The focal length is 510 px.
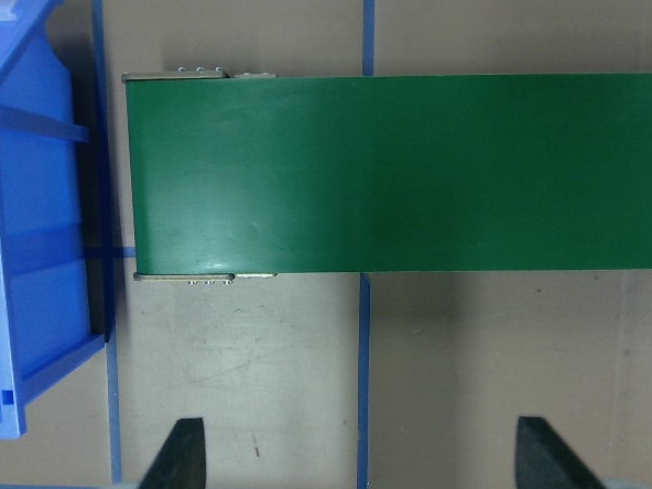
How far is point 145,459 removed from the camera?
495mm

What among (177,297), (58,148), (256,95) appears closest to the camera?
(256,95)

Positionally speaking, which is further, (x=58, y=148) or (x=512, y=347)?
(x=512, y=347)

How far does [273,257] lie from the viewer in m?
0.401

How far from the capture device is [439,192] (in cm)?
39.6

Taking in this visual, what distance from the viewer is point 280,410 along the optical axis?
48.8cm

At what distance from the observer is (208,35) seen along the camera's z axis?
45.1 cm

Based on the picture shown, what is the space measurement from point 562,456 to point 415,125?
1.000ft

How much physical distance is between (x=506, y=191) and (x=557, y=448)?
297 millimetres

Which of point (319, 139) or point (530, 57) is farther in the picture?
point (530, 57)

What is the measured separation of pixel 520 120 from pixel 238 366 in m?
0.326

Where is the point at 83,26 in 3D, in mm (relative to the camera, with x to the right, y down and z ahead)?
(-215, -193, 452)

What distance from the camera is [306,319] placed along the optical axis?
18.81 inches

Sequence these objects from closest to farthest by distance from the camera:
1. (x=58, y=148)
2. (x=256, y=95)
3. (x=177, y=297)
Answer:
1. (x=256, y=95)
2. (x=58, y=148)
3. (x=177, y=297)

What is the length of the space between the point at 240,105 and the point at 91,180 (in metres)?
0.174

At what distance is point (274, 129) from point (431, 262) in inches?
6.27

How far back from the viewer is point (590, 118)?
1.275 ft

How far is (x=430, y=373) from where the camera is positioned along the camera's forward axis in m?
0.482

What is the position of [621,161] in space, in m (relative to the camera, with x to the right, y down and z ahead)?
(0.227, -0.064, 0.391)

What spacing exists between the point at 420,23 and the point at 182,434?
41.5cm

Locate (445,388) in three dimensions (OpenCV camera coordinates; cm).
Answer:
(11.3, 13.6, 48.3)

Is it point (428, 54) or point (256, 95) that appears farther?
point (428, 54)

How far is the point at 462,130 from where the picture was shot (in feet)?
1.282
